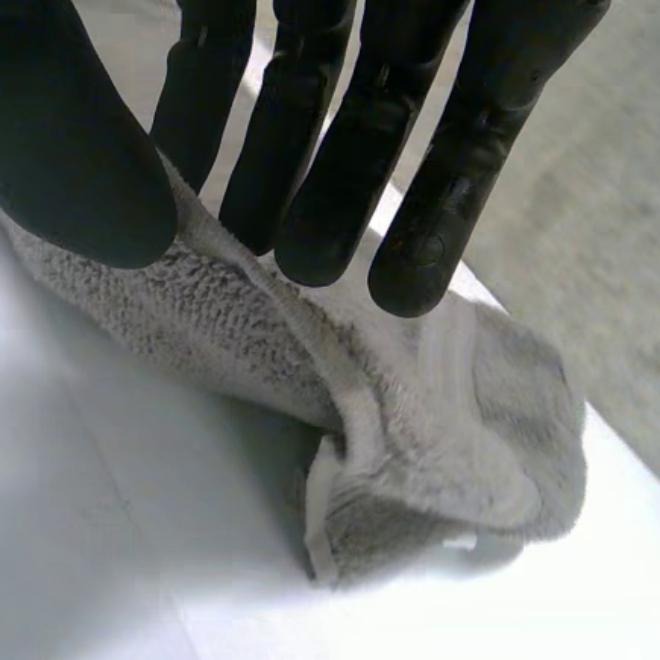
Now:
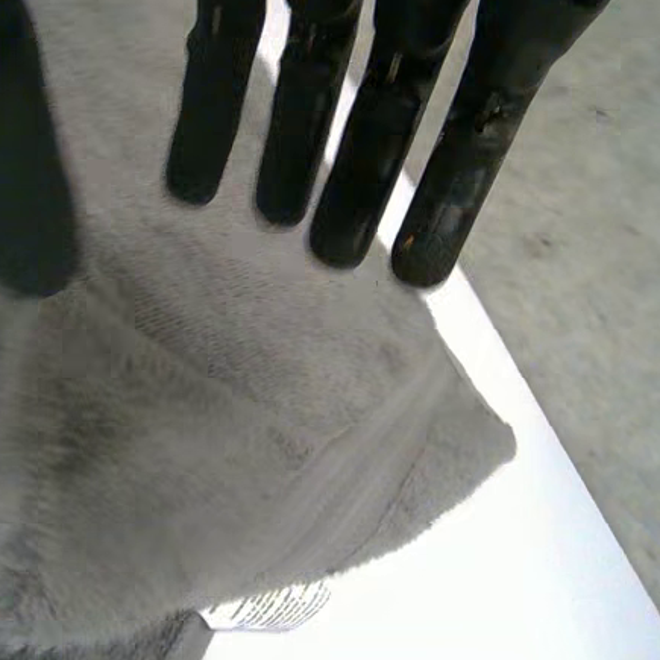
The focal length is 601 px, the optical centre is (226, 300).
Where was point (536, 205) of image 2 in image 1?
[647, 321]
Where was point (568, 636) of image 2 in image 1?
out of view
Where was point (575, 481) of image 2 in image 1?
out of view
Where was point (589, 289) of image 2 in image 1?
out of view
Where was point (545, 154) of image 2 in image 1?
[645, 271]
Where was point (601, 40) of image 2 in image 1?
out of view
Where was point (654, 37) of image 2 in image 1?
out of view
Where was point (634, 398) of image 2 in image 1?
out of view
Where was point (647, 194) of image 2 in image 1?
out of view
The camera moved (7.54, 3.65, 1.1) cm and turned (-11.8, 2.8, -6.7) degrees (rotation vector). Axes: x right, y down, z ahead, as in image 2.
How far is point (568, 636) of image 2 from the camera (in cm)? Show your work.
Same point in image 1: out of view, so can't triangulate
Estimated depth ≈ 38.0 cm
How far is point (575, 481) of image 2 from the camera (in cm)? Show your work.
Same point in image 1: out of view, so can't triangulate
Estimated depth ≈ 53.4 cm
